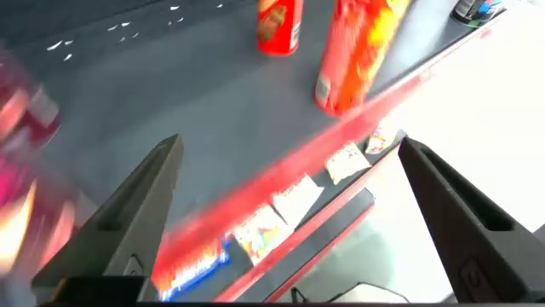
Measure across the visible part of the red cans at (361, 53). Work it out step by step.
Physical size ≈ 6.4 cm
Edge pixels: (328, 38), (381, 62)
Size in pixels = √((381 - 328)² + (62 - 38)²) = 58 px
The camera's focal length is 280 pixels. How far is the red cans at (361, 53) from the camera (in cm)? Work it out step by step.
Depth = focal length · physical size / size in pixels = 280 · 6.4 / 58 = 30.9 cm
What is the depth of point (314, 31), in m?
0.46
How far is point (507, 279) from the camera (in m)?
0.07
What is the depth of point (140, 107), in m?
0.34
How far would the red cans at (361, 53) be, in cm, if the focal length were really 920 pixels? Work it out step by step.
Depth = focal length · physical size / size in pixels = 920 · 6.4 / 58 = 101.5 cm
